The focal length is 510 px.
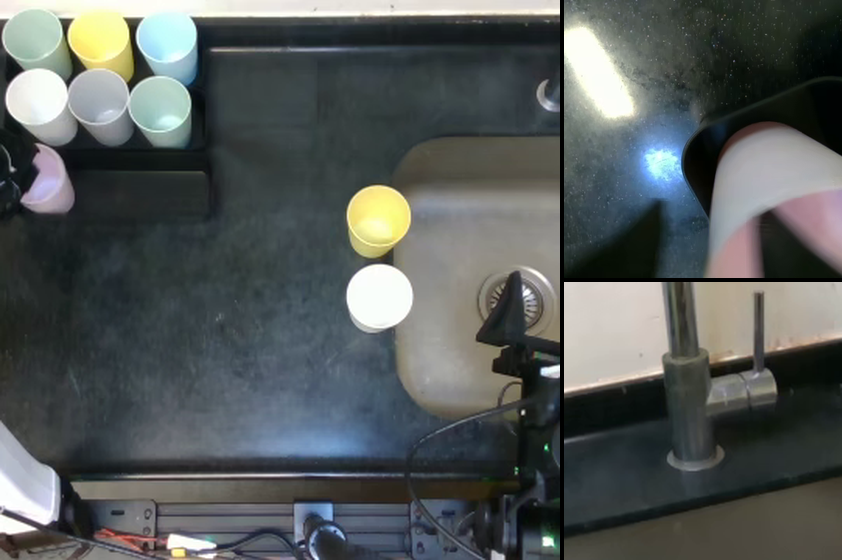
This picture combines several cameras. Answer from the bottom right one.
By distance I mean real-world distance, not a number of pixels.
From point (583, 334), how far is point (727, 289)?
10.6 centimetres

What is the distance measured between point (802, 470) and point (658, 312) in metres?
0.146

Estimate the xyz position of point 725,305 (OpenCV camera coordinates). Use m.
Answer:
(0.015, -0.081, 0.369)

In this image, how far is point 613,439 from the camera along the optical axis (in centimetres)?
36.3

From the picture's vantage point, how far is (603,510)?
0.296 m

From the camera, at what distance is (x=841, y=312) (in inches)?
15.56

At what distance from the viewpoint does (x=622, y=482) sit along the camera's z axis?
1.046ft

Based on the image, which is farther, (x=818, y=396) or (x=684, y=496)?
(x=818, y=396)

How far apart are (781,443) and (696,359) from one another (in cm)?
8.3

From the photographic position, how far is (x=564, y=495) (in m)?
0.312

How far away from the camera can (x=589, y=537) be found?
0.954 feet

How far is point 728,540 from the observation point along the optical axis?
30.8cm

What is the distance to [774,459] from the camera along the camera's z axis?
0.328m

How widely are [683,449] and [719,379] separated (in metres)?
0.050

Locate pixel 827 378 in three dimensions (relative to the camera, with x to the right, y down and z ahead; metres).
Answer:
(0.092, -0.032, 0.402)

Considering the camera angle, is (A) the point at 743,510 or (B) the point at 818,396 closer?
(A) the point at 743,510

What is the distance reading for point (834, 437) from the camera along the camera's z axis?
0.344m

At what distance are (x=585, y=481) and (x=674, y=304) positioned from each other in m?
0.124

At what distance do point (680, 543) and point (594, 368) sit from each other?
0.471 ft

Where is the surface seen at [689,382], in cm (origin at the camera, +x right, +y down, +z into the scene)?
(-0.9, -2.3, 31.0)
